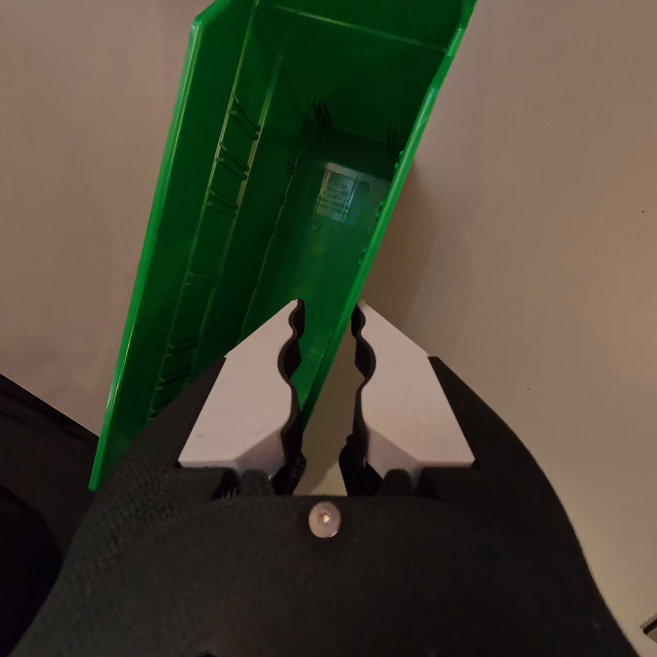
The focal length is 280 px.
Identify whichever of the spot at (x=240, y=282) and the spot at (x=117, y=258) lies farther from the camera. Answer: the spot at (x=117, y=258)
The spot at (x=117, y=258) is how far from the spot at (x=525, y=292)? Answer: 34.5 cm
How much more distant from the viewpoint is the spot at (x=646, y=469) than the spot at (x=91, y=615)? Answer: 15.2 cm
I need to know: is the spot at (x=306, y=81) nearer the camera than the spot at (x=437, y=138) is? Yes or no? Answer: yes
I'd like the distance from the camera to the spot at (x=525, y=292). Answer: 19.2 cm
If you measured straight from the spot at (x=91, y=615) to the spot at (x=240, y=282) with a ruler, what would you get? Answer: 18.0 cm
